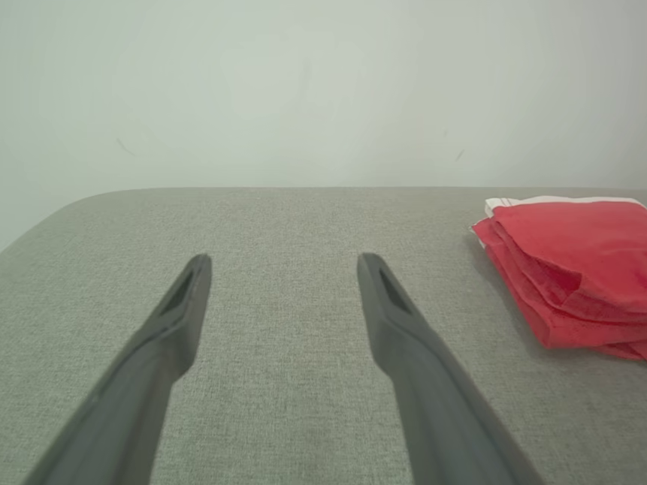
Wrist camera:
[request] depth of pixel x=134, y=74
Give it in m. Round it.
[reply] Roughly 0.55 meters
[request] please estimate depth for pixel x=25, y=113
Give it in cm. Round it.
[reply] Roughly 56 centimeters
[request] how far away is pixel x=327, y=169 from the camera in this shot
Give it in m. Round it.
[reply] Roughly 0.65 meters
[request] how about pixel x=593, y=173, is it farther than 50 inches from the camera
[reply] No
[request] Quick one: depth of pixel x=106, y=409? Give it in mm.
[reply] Roughly 57 millimeters
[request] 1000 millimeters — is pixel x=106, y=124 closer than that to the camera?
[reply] Yes
